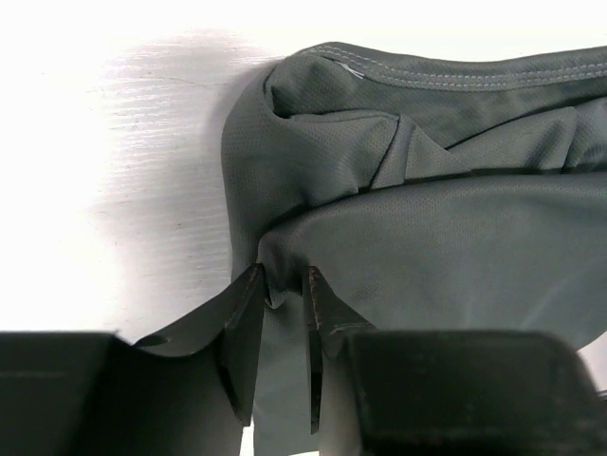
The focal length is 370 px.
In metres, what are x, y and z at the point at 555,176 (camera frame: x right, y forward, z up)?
(0.122, 0.174, 0.026)

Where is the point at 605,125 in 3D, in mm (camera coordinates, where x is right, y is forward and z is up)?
(142, 169, 48)

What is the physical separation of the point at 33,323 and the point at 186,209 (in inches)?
3.65

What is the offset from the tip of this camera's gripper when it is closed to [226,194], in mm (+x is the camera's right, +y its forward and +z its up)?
(-24, 4, 32)

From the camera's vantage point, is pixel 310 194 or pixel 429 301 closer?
pixel 310 194

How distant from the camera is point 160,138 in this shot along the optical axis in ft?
0.464

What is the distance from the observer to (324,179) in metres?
0.152

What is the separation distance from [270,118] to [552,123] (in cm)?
12.8

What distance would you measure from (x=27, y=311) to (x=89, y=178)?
0.246ft

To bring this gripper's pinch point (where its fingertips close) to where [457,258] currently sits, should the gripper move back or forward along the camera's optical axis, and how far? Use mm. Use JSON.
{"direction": "forward", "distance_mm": 34}

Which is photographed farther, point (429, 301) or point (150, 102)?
point (429, 301)

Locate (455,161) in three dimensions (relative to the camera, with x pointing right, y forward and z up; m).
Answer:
(0.072, 0.167, 0.031)

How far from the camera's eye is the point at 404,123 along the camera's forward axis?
0.153m

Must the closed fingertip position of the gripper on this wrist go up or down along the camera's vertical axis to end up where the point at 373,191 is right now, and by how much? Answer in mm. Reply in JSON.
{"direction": "up", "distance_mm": 34}

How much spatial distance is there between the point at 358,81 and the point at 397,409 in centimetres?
13.3

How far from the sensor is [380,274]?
17.9 cm

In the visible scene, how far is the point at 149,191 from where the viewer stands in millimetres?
151

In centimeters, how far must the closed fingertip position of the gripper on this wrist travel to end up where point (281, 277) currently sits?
1.1

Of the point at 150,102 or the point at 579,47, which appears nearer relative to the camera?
the point at 150,102

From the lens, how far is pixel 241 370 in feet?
0.256

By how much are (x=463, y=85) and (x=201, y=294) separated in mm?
151

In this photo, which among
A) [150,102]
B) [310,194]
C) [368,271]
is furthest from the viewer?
[368,271]

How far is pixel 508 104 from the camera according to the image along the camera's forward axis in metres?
0.163

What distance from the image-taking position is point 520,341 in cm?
3.5

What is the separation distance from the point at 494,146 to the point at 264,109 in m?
0.107

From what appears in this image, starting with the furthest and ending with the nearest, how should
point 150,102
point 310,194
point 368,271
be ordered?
1. point 368,271
2. point 310,194
3. point 150,102

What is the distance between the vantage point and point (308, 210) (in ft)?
0.521
